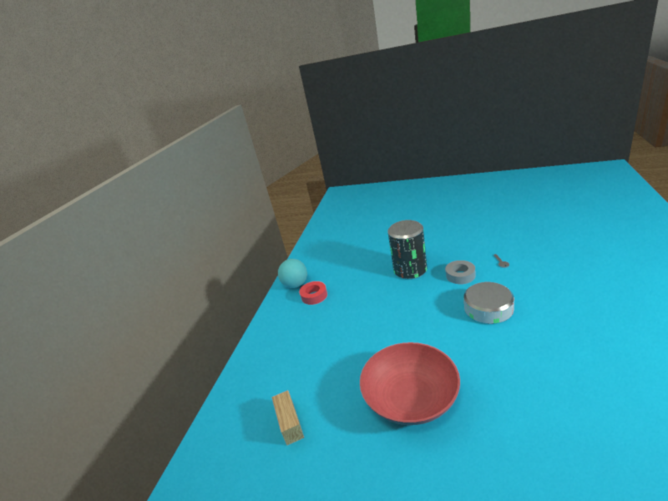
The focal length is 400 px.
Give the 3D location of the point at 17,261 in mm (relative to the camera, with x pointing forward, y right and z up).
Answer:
(640, -508, -18)

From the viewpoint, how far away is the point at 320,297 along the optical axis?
0.85 metres

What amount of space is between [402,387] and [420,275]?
0.29 metres

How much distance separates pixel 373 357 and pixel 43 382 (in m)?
0.56

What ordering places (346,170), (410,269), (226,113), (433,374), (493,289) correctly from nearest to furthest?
(433,374), (493,289), (410,269), (226,113), (346,170)

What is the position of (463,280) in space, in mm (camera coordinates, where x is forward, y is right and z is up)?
(810, 263, -60)

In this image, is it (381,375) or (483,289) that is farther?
(483,289)

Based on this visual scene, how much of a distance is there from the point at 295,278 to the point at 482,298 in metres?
0.39

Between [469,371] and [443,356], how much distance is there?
0.05m

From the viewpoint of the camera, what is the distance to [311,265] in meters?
0.99

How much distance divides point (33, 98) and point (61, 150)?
0.970 feet

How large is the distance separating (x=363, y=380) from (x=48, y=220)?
601 millimetres

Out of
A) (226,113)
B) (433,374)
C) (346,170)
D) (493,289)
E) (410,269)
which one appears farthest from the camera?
(346,170)

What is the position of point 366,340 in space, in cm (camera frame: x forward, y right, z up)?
(73.4, 6.1, -16.5)

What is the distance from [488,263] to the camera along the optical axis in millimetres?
857

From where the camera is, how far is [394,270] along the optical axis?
87.6cm

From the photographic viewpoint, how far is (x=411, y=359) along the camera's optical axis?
25.71 inches

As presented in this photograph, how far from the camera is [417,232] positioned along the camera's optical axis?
0.81 meters

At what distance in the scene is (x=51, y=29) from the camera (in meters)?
2.22

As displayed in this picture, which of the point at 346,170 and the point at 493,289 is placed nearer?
the point at 493,289

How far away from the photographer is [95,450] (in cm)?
76.1

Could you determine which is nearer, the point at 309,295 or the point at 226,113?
the point at 309,295

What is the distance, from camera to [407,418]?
574 mm
